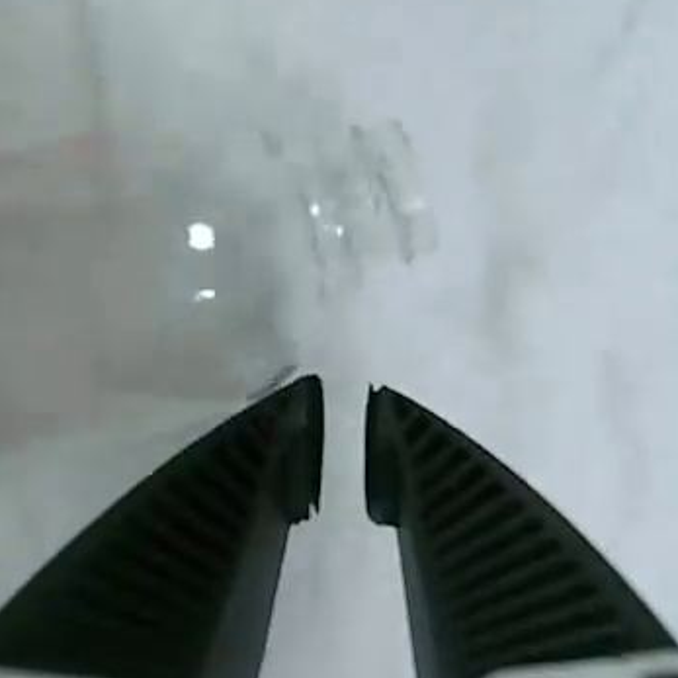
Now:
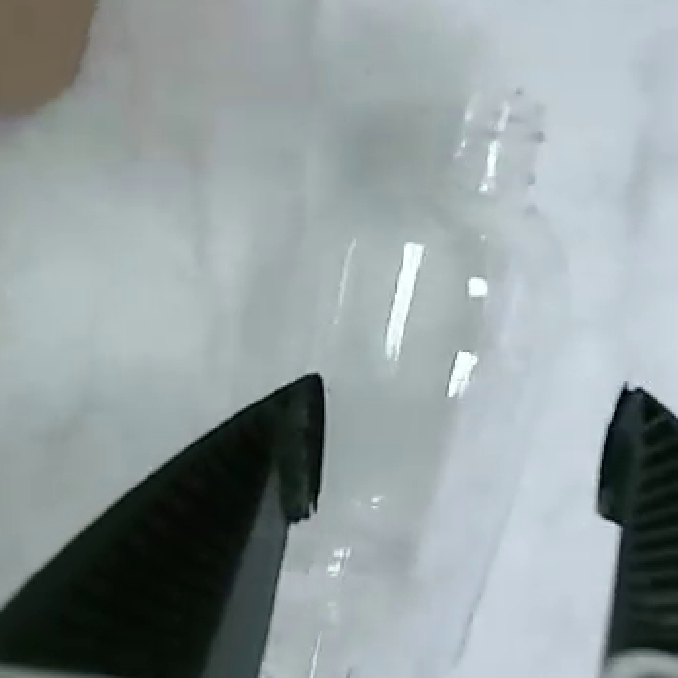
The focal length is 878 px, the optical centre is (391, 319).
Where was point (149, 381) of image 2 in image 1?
out of view
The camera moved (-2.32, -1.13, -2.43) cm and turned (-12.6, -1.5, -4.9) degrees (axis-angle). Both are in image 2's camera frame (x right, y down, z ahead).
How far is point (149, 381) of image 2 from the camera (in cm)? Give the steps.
Same point in image 1: out of view, so can't triangulate
Depth: about 18.3 cm
